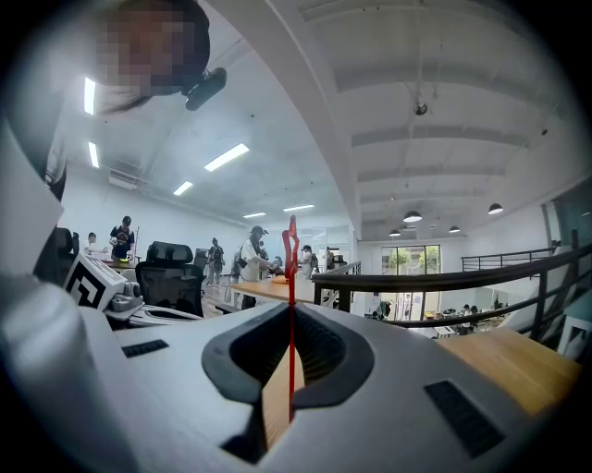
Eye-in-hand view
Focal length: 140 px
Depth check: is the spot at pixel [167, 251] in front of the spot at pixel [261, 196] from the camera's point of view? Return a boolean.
True
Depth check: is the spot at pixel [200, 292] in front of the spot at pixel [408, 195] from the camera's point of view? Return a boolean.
True
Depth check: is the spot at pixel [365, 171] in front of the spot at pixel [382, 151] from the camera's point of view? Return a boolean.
False
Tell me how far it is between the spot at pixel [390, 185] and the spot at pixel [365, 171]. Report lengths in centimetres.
~116 centimeters.
